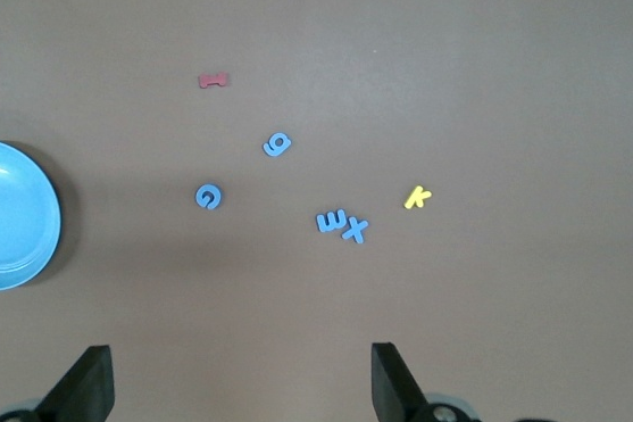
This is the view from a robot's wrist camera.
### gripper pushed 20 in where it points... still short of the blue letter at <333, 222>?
No.

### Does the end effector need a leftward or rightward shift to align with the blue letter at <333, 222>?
Right.

